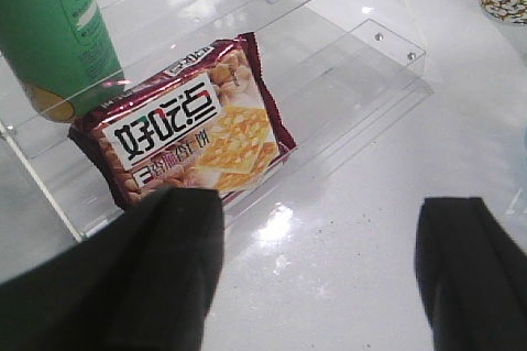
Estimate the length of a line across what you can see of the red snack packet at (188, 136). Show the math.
Physical span ≈ 13.7 cm
Opposite edges: (106, 178), (270, 95)
Apparent span = √((270 − 106)² + (178 − 95)²) = 184 px
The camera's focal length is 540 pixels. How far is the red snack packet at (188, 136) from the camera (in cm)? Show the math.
Distance = focal length × physical span / apparent span = 540 × 13.7 / 184 = 40.2 cm
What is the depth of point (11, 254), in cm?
42.7
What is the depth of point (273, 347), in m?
0.37
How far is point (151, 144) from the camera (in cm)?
37.0
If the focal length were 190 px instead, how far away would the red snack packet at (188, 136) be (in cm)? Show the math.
Distance = focal length × physical span / apparent span = 190 × 13.7 / 184 = 14.1 cm
